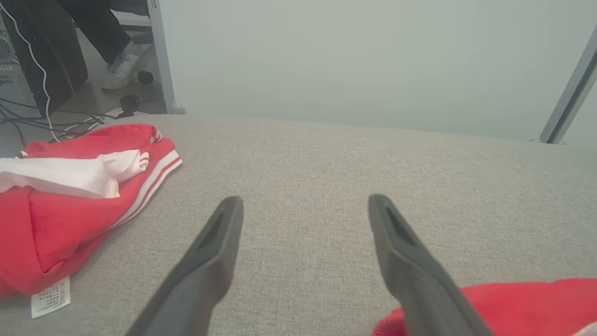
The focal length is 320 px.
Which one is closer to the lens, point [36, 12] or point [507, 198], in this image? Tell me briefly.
Point [507, 198] is the nearer one.

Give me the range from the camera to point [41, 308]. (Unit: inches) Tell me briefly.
9.1 in.

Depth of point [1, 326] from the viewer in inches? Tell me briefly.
Around 8.6 in.

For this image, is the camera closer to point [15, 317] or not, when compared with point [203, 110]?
Yes.

